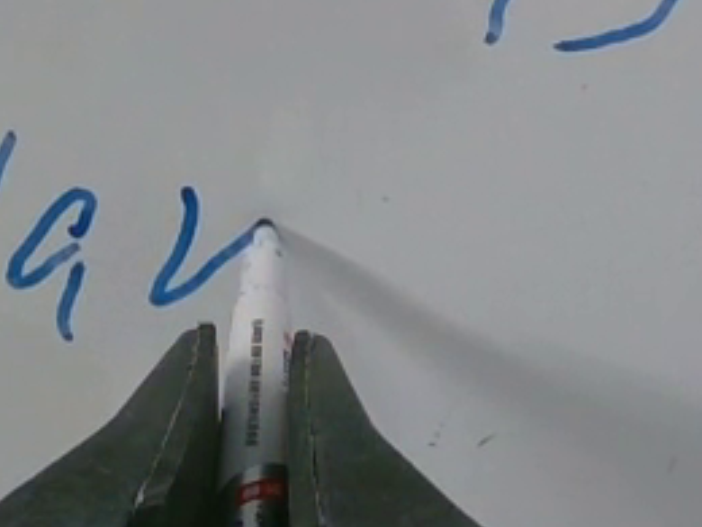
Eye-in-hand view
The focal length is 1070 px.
Q1. How much distance separates the camera from the spot at pixel (x=144, y=301), in cm?
A1. 21.4

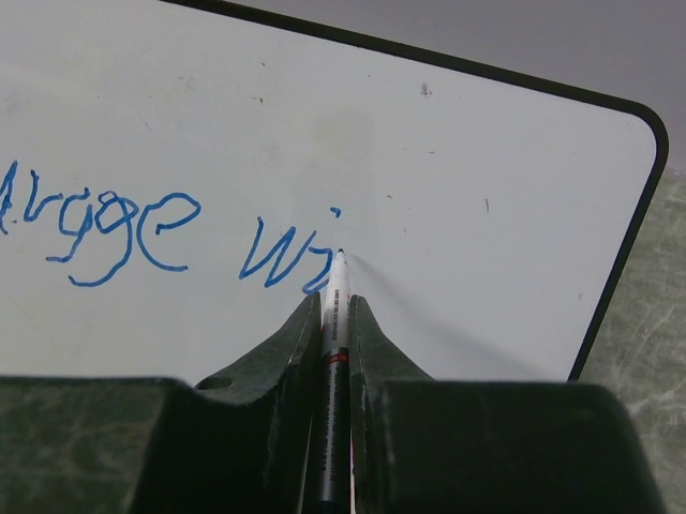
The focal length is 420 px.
Q2. How much distance separates the camera from the spot at pixel (x=68, y=77), in cm?
A2. 19.1

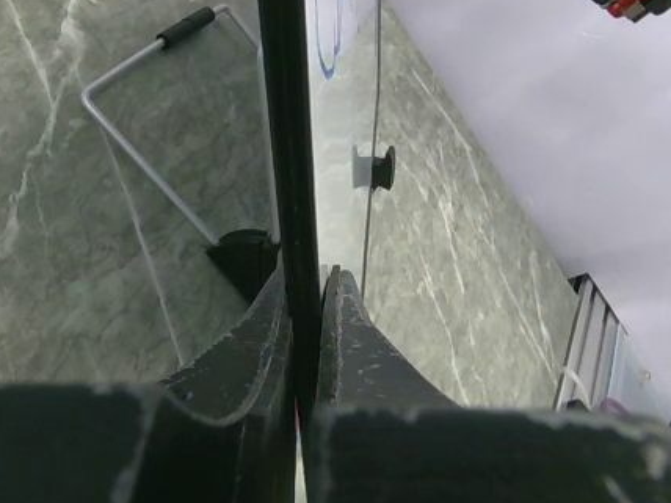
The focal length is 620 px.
Q3. How much distance separates the camera from the spot at pixel (x=248, y=271), in cm?
A3. 33.2

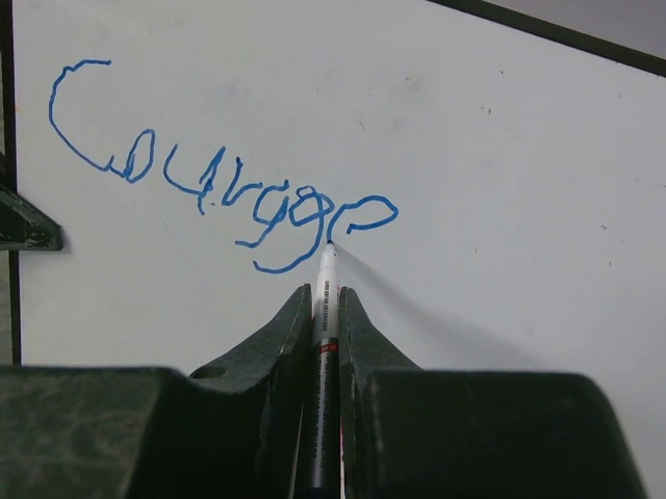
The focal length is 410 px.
Q4. How much distance separates the camera from the spot at pixel (x=574, y=277), in cm?
A4. 19.3

